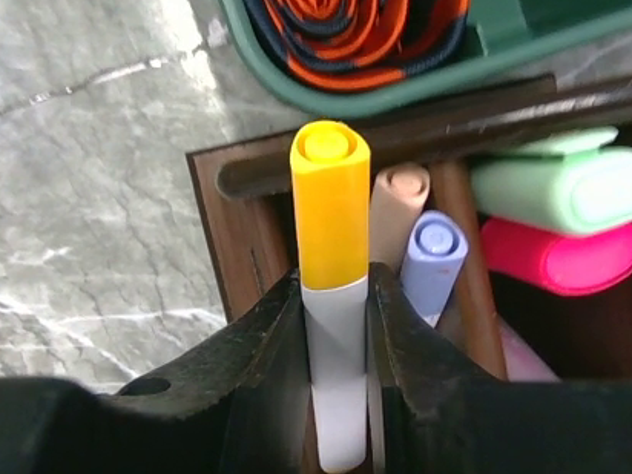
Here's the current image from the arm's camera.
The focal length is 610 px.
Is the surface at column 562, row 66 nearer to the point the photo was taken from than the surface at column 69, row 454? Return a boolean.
False
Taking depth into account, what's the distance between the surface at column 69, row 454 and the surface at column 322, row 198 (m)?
0.063 m
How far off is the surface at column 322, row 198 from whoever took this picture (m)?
0.094 m
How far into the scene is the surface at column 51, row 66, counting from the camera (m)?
0.216 m
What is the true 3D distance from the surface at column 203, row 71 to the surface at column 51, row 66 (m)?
0.052 m
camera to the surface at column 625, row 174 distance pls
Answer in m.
0.110 m
